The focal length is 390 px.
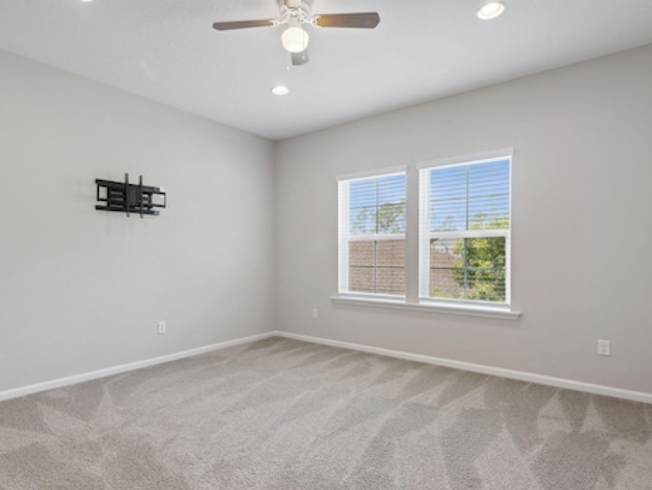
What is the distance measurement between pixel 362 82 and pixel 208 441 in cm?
324

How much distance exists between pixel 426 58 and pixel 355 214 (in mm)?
1966

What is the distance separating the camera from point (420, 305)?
13.8 feet

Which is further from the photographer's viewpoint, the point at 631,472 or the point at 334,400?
the point at 334,400

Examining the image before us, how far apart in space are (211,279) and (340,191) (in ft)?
6.25

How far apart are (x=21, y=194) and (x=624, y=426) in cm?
474

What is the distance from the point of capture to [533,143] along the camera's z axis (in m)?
3.64

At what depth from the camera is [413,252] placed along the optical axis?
14.0 feet

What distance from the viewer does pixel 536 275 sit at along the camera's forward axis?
3589 mm

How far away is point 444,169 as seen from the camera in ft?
13.7

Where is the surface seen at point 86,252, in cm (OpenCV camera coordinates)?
(-220, 8, 342)

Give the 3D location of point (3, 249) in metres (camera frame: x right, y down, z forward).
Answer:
(-2.55, 0.04, 2.90)

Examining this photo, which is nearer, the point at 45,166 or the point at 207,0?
the point at 207,0

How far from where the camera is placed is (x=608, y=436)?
2.52 meters

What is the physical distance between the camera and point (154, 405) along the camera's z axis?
284 cm

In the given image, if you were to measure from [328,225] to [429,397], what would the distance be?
2.46m

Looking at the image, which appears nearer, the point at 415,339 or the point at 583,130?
the point at 583,130

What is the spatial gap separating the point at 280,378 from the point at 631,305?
2.92 metres

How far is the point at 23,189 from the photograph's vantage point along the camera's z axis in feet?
9.92

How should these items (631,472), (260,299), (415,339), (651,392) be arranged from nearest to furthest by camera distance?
1. (631,472)
2. (651,392)
3. (415,339)
4. (260,299)

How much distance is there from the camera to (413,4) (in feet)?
8.58

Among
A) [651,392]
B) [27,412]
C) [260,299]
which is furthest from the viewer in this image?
[260,299]

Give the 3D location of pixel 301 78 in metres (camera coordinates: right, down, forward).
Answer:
(-0.23, -1.49, 3.60)
